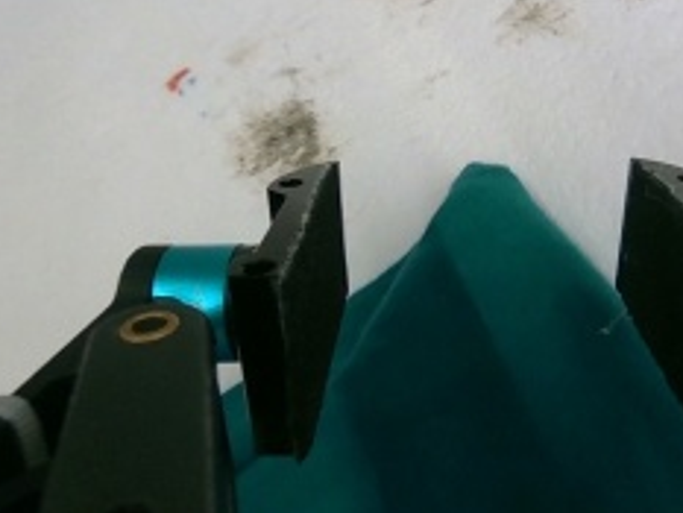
(1) Check whether the distance from the camera to the spot at pixel column 130, row 241 exceeds 30 cm. (yes/no)
Solution: No.
(2) Need depth of the spot at pixel column 458, row 309 from the camera.
Solution: About 13.2 cm.
(3) Where along the depth axis is the spot at pixel column 303, row 282, counting from the camera?
Solution: About 8.9 cm.
(4) Which one is closer up, the spot at pixel column 30, row 19 or the spot at pixel column 599, row 171?
Solution: The spot at pixel column 599, row 171.
(5) Please tell me the depth of the spot at pixel column 523, row 16 as seen from the camera.
Solution: About 16.6 cm.
(6) What is the distance between the camera and the spot at pixel column 549, row 36?
Solution: About 16.0 cm.
(7) Please determine how far apart the spot at pixel column 523, row 16 and the spot at pixel column 130, row 241 are.
Solution: About 12.4 cm.
